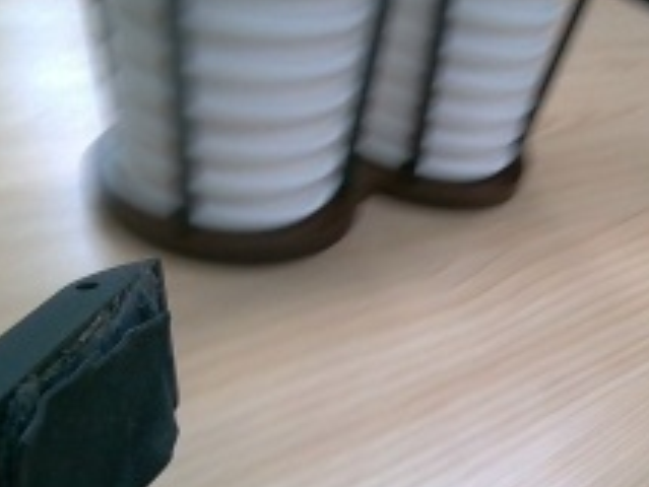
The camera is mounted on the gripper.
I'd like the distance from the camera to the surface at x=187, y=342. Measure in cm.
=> 21.4cm
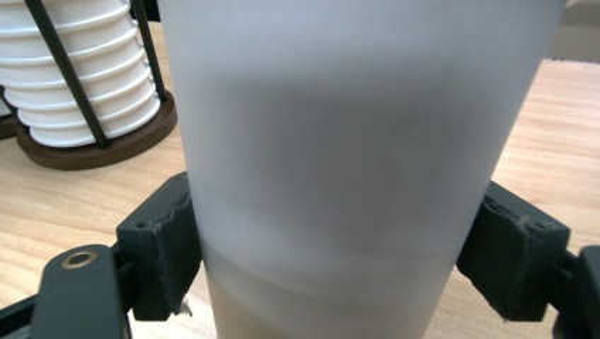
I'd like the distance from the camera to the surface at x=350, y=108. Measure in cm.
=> 4.0cm
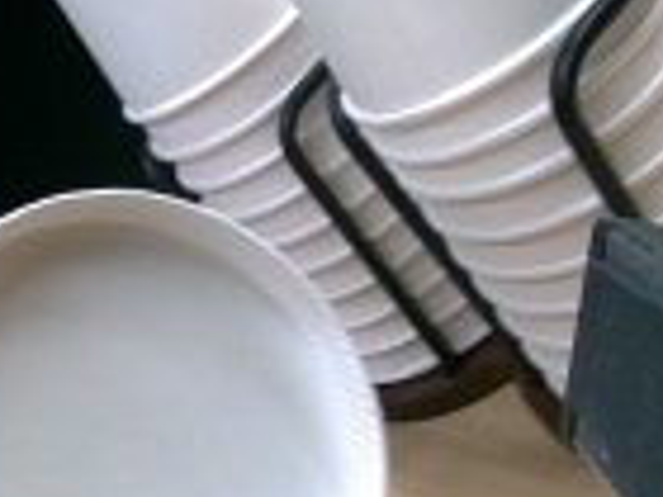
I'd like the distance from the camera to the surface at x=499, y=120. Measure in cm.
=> 26.5cm
